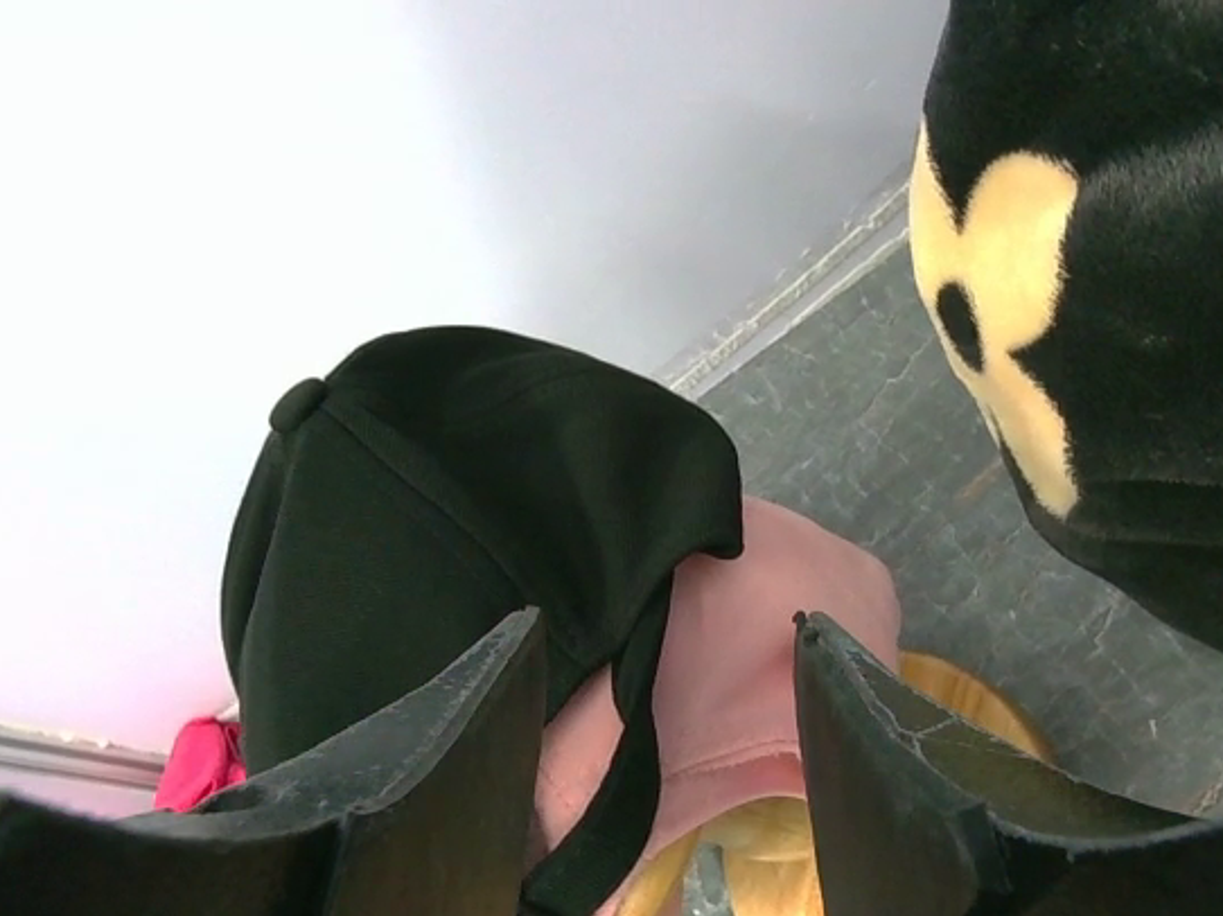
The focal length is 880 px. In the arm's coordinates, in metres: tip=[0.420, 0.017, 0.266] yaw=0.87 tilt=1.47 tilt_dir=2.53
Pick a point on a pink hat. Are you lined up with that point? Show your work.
Pink hat: pixel (727, 666)
Spot straight below the gripper: (1130, 870)
Gap right in the image ≈ -0.021 m
Gap up in the image ≈ 0.017 m
Image right, in the arm's axes = (cos(yaw), sin(yaw)) = (cos(0.87), sin(0.87)) = (0.645, 0.764)
Image up, in the arm's axes = (-sin(yaw), cos(yaw)) = (-0.764, 0.645)
Move = gap right * image right + gap up * image up = -0.021 * (0.645, 0.764) + 0.017 * (-0.764, 0.645) = (-0.027, -0.005) m
Target = tip + move = (0.420, 0.017) + (-0.027, -0.005) = (0.393, 0.012) m
Length of the move = sqrt((-0.027)^2 + (-0.005)^2) = 0.027 m
Lined up (within 0.02 m)? 0.027 >= 0.02, so no
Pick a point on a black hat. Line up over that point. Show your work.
Black hat: pixel (470, 474)
Spot straight below the gripper: (1130, 870)
Gap right in the image ≈ -0.064 m
Gap up in the image ≈ 0.065 m
Image right, in the arm's axes = (cos(yaw), sin(yaw)) = (cos(0.87), sin(0.87)) = (0.645, 0.764)
Image up, in the arm's axes = (-sin(yaw), cos(yaw)) = (-0.764, 0.645)
Move = gap right * image right + gap up * image up = -0.064 * (0.645, 0.764) + 0.065 * (-0.764, 0.645) = (-0.091, -0.007) m
Target = tip + move = (0.420, 0.017) + (-0.091, -0.007) = (0.329, 0.010) m
Length of the move = sqrt((-0.091)^2 + (-0.007)^2) = 0.091 m
Already lined up (within 0.02 m)? 0.091 >= 0.02, so no
